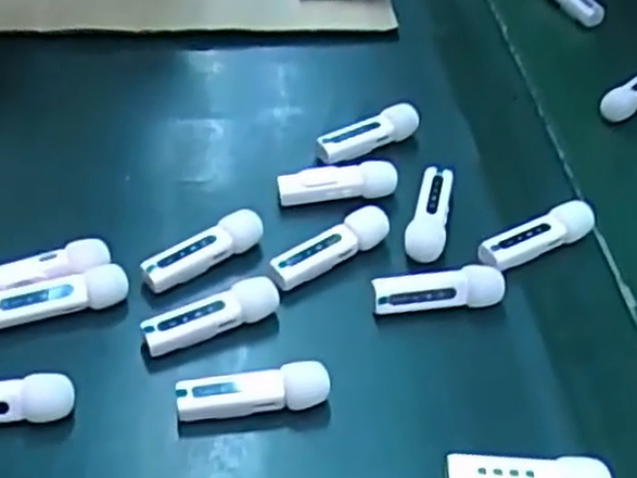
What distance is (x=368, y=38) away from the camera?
55.7 cm

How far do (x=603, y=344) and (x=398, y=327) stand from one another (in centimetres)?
9.8

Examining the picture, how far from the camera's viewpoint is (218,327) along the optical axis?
381mm

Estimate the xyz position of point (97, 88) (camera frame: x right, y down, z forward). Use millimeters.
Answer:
(-144, -98, 537)

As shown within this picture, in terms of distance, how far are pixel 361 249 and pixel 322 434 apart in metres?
0.10

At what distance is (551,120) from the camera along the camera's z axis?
0.54m

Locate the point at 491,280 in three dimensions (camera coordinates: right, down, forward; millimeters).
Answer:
(83, 20, 404)

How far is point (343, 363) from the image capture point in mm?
388

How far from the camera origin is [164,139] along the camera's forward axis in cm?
51.2

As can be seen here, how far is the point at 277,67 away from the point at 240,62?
2.6 cm

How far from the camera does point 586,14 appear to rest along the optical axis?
62.1cm

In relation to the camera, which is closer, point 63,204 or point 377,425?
point 377,425

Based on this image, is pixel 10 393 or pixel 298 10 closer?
pixel 10 393

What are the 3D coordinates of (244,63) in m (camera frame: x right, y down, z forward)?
(-0.049, -0.117, 0.556)

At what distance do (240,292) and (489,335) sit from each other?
0.398 feet

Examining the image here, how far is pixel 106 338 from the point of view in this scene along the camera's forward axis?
382 mm

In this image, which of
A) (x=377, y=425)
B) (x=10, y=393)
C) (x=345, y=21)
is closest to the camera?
(x=10, y=393)

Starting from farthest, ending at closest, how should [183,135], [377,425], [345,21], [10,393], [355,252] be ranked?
1. [345,21]
2. [183,135]
3. [355,252]
4. [377,425]
5. [10,393]

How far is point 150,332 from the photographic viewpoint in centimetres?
36.8

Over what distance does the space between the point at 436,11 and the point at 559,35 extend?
3.93 inches

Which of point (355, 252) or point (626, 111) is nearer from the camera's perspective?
point (355, 252)

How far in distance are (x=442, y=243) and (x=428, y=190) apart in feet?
0.11

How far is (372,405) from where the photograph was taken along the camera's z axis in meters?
0.38
